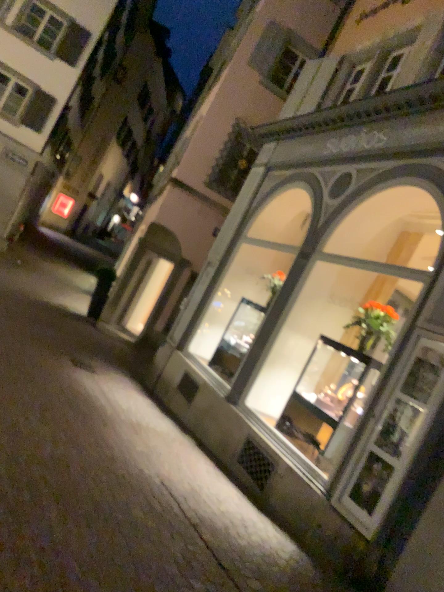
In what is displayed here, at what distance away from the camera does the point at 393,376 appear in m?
4.06

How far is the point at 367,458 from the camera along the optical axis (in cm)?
396

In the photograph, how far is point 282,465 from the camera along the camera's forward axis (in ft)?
15.5

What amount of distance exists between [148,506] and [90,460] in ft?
2.09

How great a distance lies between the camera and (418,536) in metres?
3.42

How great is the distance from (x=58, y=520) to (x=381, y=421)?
2.51m

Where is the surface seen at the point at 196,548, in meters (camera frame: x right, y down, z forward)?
(-0.16, 1.65, 3.18)

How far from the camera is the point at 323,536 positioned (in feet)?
12.7

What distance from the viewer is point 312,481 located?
436 centimetres

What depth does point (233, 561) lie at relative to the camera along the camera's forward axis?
3.20 meters

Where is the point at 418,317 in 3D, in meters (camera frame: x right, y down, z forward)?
(1.62, 0.22, 4.08)

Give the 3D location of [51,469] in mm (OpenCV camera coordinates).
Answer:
(-1140, 1202, 3328)

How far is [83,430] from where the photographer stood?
4.47 m

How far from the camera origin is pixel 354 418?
4543 millimetres
